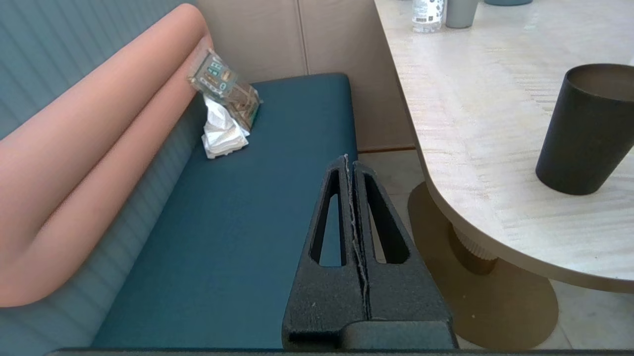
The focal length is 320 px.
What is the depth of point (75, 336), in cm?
58.0
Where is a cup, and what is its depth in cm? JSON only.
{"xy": [587, 129], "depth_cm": 28.6}
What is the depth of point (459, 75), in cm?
56.9
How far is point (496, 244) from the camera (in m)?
0.307
